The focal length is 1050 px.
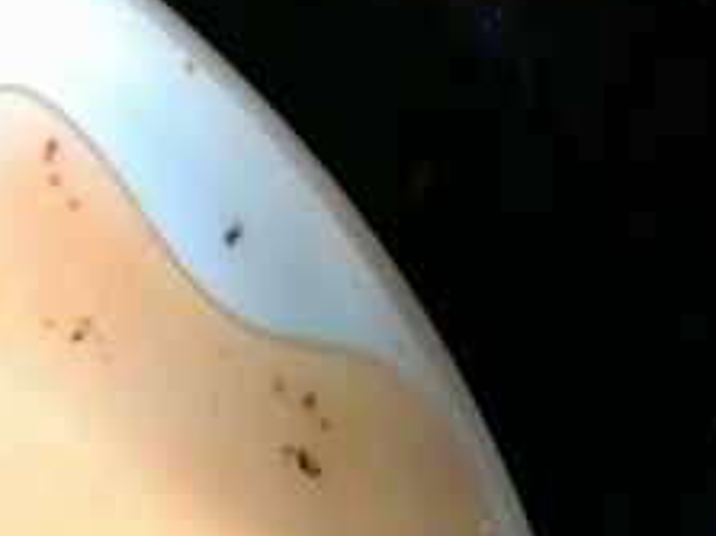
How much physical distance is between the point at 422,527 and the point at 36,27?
5.9 cm

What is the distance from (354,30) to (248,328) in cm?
3.0

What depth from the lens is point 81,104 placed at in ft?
0.352

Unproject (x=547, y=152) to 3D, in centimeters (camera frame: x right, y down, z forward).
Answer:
(1.7, -1.0, 9.5)

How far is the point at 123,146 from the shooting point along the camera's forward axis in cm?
10.6

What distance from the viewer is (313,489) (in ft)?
0.343

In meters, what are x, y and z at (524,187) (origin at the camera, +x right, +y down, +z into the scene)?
(0.015, -0.007, 0.096)

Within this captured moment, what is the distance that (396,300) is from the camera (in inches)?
3.94

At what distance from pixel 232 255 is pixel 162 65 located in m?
0.018

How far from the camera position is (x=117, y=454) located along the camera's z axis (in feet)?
0.368

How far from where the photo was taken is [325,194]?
4.00 inches

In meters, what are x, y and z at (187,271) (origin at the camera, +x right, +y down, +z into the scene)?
(-0.015, 0.001, 0.106)

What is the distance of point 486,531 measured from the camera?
99 millimetres

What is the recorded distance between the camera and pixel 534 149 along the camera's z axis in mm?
95

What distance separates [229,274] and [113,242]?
1.2 cm

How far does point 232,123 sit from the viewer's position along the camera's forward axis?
10.3 centimetres
